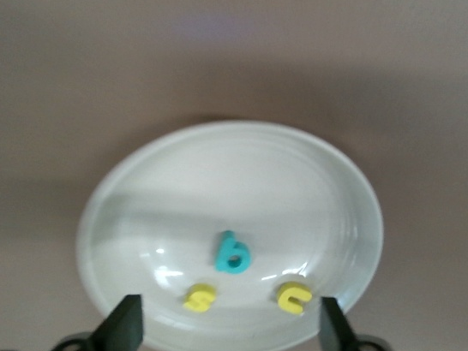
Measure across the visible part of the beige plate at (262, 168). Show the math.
Real size ≈ 19.6 cm
Edge pixels: (77, 261), (381, 220)
Size in the image = sqrt((381 - 77)^2 + (261 - 220)^2) = 307 px
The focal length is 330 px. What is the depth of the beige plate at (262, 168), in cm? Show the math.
Distance from the camera = focal length * real size / size in the image = 330 * 19.6 / 307 = 21.1 cm
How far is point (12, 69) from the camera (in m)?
0.174
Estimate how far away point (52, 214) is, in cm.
21.7
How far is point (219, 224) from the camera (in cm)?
22.9
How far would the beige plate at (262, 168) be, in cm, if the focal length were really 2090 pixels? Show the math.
Distance from the camera = focal length * real size / size in the image = 2090 * 19.6 / 307 = 133.4 cm
